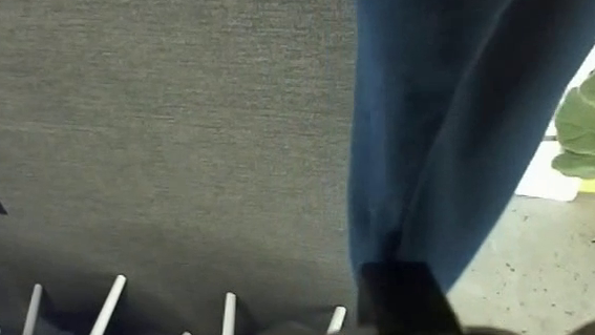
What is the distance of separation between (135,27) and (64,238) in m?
1.093

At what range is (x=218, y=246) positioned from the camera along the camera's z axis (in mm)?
2483

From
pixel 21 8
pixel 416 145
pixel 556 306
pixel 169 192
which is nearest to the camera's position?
pixel 416 145

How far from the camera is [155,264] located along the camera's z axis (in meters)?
2.679

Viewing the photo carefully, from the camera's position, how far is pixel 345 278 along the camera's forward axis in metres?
2.445

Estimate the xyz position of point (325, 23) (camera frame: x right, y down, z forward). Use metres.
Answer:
(0.061, -0.314, 1.736)

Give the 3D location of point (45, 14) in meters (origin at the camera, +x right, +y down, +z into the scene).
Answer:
(-0.626, -0.378, 1.934)

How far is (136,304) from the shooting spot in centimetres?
292.8

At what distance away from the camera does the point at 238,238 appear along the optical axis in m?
2.425

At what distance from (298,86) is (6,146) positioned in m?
1.039

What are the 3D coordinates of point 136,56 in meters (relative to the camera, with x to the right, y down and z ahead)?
(-0.404, -0.277, 1.955)

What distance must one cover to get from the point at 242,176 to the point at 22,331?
70.40 inches

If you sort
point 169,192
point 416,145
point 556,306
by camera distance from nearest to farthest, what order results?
point 416,145 → point 556,306 → point 169,192

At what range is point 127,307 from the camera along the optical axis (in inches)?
117.27

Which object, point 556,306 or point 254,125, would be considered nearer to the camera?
point 556,306

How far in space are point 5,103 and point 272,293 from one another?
1.054 m

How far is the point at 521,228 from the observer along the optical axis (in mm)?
786

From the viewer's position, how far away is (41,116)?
222.7cm

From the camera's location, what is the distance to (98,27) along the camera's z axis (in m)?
1.924

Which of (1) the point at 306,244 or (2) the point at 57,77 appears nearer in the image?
(2) the point at 57,77

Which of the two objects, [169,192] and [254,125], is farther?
[169,192]

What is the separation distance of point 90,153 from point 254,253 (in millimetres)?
599

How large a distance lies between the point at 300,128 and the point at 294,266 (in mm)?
628
